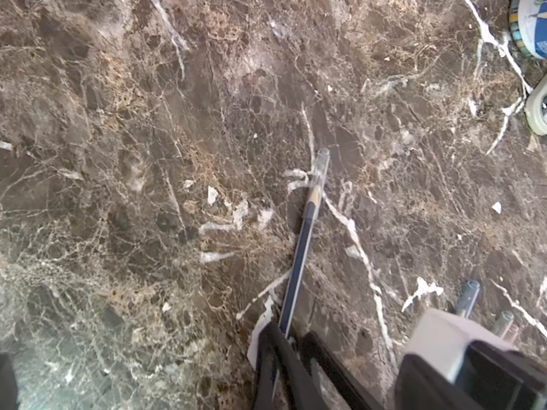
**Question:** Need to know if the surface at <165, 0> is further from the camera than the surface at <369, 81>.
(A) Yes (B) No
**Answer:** (B) No

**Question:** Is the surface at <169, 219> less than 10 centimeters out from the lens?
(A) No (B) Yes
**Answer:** (A) No

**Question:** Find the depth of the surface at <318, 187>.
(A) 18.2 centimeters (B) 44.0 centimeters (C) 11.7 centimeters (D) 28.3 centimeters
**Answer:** (D) 28.3 centimeters

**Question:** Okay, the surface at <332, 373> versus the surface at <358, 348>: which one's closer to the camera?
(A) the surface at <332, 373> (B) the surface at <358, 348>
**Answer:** (A) the surface at <332, 373>

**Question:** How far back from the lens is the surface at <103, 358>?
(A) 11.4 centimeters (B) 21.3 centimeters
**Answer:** (B) 21.3 centimeters

